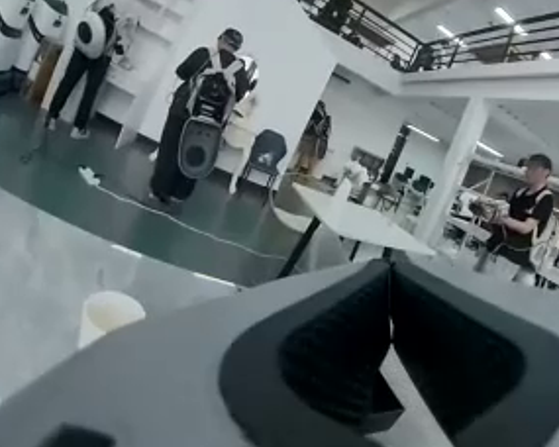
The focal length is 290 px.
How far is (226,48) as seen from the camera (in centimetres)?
226.6

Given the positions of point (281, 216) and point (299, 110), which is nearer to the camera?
point (281, 216)

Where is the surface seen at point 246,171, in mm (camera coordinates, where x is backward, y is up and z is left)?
(-3822, 627, 425)

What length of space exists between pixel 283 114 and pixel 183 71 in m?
1.75

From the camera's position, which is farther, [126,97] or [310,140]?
[310,140]

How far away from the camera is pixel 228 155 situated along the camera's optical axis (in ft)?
12.58

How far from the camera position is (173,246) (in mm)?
2311

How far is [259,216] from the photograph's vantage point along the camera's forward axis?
338.3 centimetres

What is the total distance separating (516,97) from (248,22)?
3.48m

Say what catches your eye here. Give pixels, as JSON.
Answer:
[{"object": "cup", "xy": [112, 314]}]

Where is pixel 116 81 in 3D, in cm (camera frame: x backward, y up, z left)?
(-318.1, 143.5, 195.7)

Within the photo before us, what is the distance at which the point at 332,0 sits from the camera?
4690 mm

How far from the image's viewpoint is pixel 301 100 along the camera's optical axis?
146.72 inches

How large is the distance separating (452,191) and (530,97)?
5.187 feet

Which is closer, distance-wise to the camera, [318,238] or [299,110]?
[318,238]

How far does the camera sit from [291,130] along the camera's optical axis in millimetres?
3854

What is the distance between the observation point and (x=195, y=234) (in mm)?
2570

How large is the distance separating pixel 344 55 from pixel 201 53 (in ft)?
11.90
